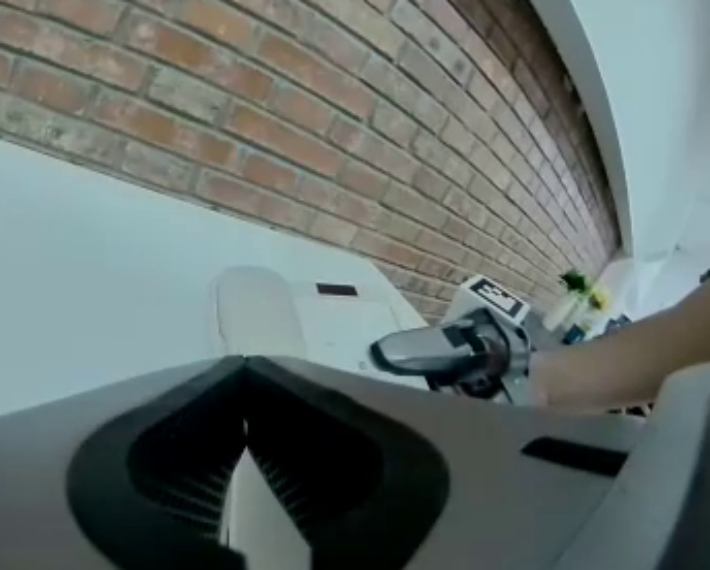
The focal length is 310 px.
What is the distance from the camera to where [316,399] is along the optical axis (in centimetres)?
9.0

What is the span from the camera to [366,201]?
2.007ft

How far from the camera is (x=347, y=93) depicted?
45.0cm

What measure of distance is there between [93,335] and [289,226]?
406 millimetres

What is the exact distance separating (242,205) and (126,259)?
0.248m

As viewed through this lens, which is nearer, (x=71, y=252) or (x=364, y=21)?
(x=71, y=252)

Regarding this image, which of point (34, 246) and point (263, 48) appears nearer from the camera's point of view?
point (34, 246)

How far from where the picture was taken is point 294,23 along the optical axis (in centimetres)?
33.7

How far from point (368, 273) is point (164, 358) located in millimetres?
472

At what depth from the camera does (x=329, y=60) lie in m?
0.399

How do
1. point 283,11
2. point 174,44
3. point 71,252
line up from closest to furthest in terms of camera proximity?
point 71,252
point 174,44
point 283,11

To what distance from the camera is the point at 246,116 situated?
0.386 meters

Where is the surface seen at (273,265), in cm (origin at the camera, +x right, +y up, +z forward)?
(-11.5, 2.6, 44.3)

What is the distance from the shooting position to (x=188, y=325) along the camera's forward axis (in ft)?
0.861

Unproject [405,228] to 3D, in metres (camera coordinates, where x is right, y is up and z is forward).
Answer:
(0.115, 0.123, 0.720)

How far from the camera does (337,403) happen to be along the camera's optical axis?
8.9 cm

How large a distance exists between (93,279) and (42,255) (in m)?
0.055

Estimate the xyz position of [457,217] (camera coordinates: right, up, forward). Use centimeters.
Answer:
(25.8, 15.7, 79.9)

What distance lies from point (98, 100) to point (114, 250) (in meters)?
0.222

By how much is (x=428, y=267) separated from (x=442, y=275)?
86 mm

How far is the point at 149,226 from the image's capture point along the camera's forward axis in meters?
0.317

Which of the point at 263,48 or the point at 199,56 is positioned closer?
the point at 199,56

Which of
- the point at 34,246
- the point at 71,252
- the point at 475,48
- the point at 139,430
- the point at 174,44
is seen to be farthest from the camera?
the point at 475,48
